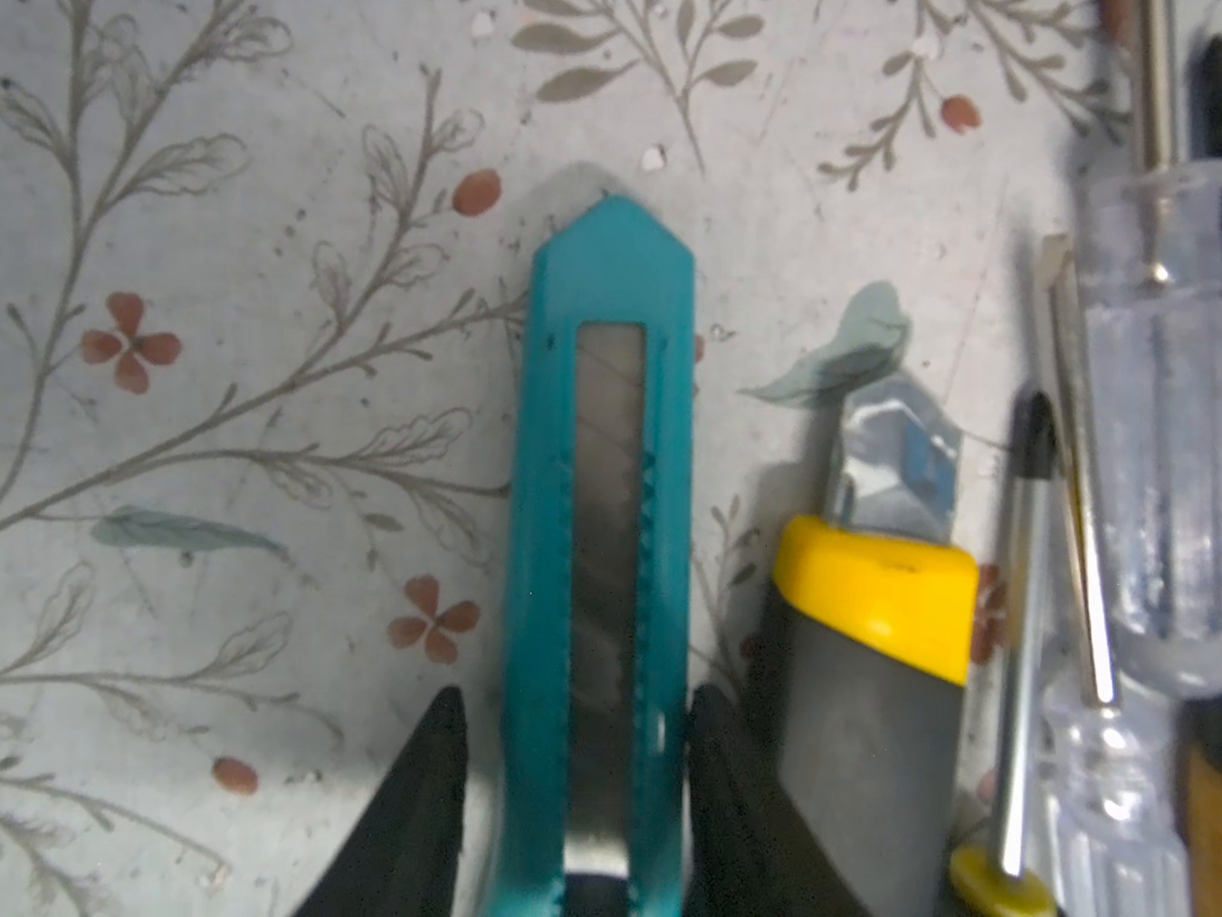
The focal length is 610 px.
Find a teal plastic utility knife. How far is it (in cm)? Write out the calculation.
Pixel: (588, 858)
Endpoints: (510, 555), (688, 559)
Size in the image = sqrt((688 - 510)^2 + (559 - 555)^2) = 178 px
Physical size: about 2.6 cm
Distance from the camera = focal length * physical size / size in the image = 610 * 2.6 / 178 = 8.9 cm
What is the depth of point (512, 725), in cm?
8.8
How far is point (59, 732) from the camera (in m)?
0.101
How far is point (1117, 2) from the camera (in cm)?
9.3
